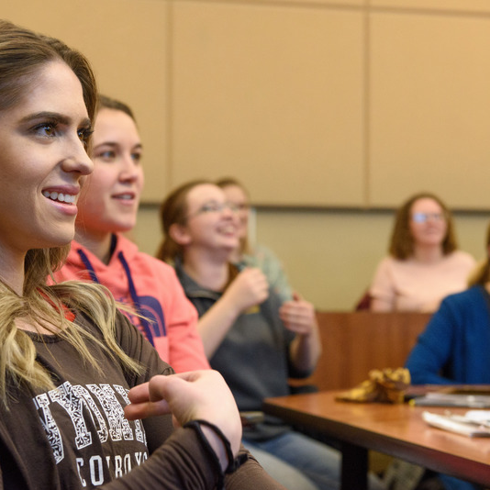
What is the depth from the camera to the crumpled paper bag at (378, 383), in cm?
195.1
